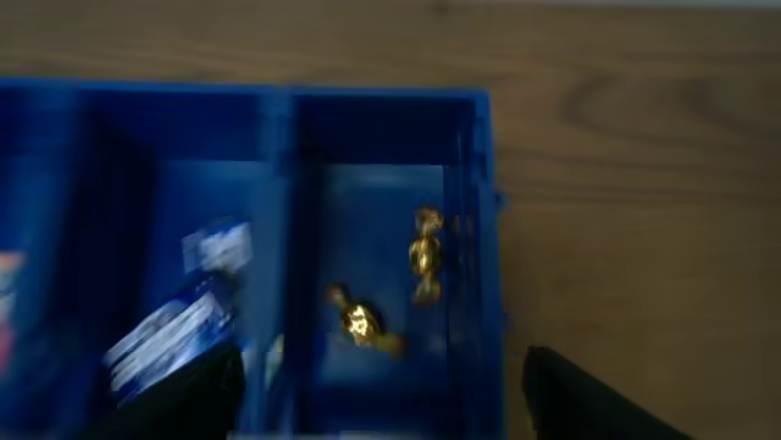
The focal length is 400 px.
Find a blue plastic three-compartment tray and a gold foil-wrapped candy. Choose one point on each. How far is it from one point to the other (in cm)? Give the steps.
Blue plastic three-compartment tray: pixel (137, 160), depth ≈ 22.7 cm
Gold foil-wrapped candy: pixel (359, 319), depth ≈ 23.0 cm
Gap in the image plane ≈ 15.6 cm
Depth gap = 23.0 − 22.7 = 0.3 cm
Straight-line distance = √(gap in the image plane² + depth gap²) = √(15.6² + 0.3²) = 15.6 cm
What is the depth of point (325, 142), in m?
0.23
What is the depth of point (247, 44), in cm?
28.0
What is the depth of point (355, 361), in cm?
23.1
